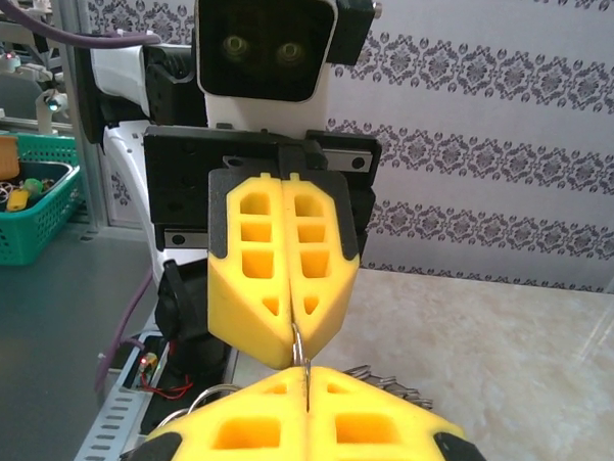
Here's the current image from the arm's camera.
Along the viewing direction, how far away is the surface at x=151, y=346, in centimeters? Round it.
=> About 50 cm.
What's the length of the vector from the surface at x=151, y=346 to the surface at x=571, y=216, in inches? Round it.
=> About 29 in.
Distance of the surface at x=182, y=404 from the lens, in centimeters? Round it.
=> About 43 cm.
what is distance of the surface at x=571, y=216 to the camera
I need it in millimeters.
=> About 731 mm.
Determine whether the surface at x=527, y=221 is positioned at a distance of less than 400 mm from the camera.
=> No.
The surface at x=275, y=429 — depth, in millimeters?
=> About 70 mm.
